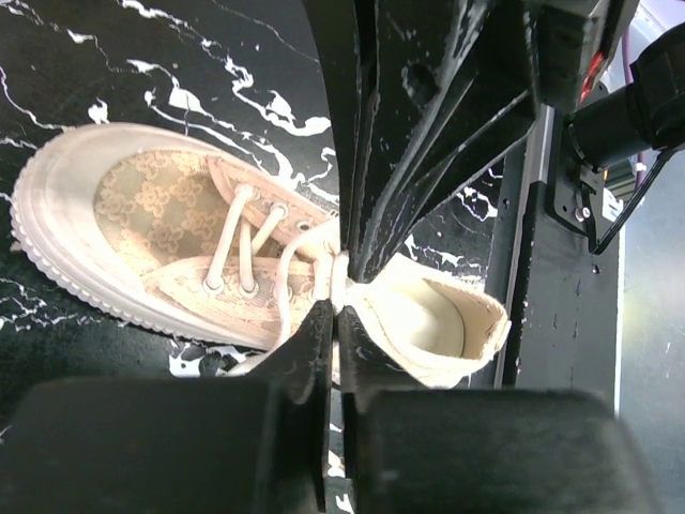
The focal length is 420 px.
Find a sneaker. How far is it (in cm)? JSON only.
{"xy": [169, 235], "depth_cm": 19.8}
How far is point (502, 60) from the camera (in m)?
0.109
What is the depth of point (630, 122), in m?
0.364
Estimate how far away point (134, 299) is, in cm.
17.9
